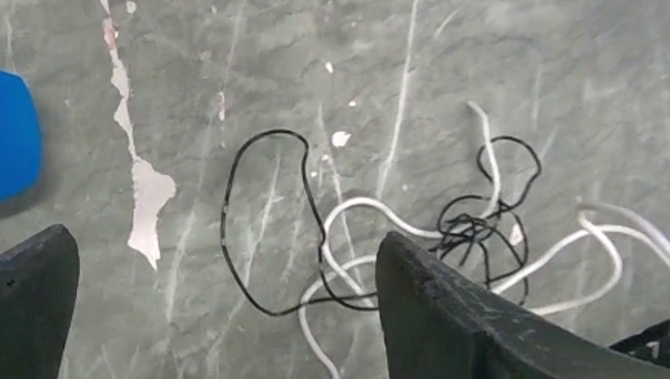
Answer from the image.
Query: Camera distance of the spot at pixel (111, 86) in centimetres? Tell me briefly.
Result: The spot at pixel (111, 86) sits 21.9 cm from the camera.
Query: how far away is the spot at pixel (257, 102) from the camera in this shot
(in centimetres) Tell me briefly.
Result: The distance from the camera to the spot at pixel (257, 102) is 24.9 cm.
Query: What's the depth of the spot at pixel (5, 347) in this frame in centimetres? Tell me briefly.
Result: The spot at pixel (5, 347) appears at a camera distance of 10.2 cm.
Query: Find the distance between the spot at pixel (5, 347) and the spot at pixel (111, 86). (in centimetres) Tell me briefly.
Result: distance from the spot at pixel (5, 347) to the spot at pixel (111, 86) is roughly 13.5 cm
